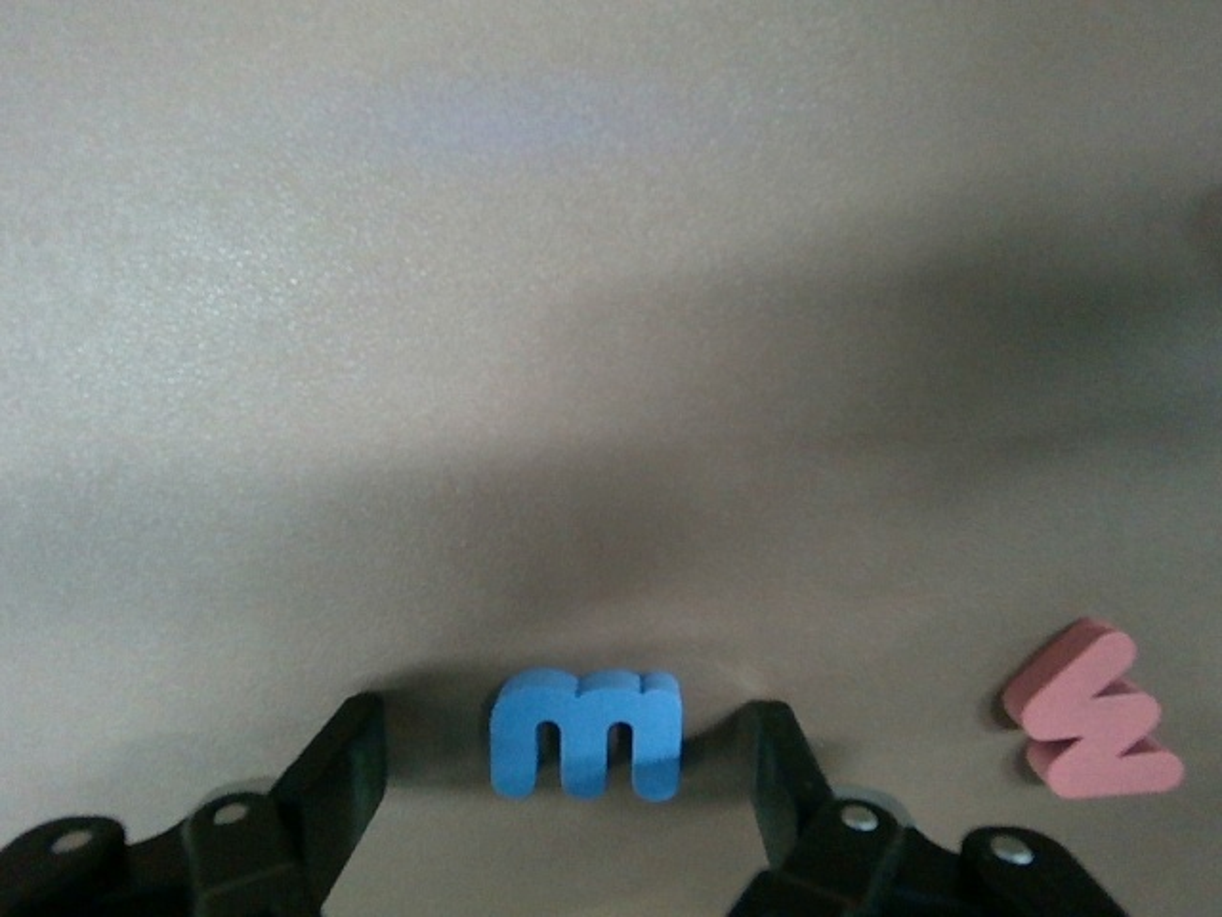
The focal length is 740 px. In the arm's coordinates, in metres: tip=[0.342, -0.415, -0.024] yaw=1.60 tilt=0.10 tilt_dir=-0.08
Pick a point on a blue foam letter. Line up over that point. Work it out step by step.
Blue foam letter: at (585, 734)
Spot straight below the gripper: (570, 746)
Gap right in the image ~ 0.005 m
Gap up in the image ~ 0.015 m
Image right, in the arm's axes = (cos(yaw), sin(yaw)) = (cos(1.60), sin(1.60)) = (-0.029, 1.000)
Image up, in the arm's axes = (-sin(yaw), cos(yaw)) = (-1.000, -0.029)
Move = gap right * image right + gap up * image up = 0.005 * (-0.029, 1.000) + 0.015 * (-1.000, -0.029) = (-0.015, 0.005) m
Goal = tip + move = (0.342, -0.415) + (-0.015, 0.005) = (0.327, -0.410) m
Distance to move = sqrt((-0.015)**2 + 0.005**2) = 0.016 m
Already lined up (within 0.02 m)? 0.016 < 0.02, so yes
